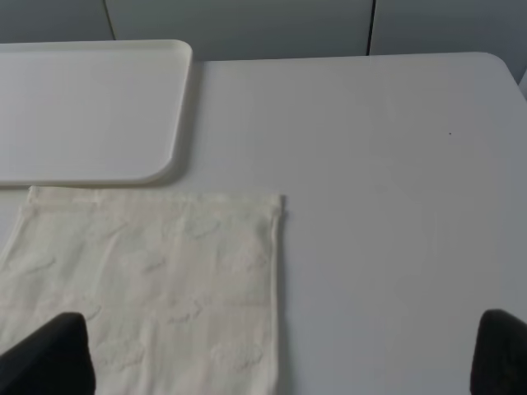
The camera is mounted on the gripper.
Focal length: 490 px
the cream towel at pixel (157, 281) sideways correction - 0.093 metres left
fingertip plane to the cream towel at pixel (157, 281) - 0.272 metres
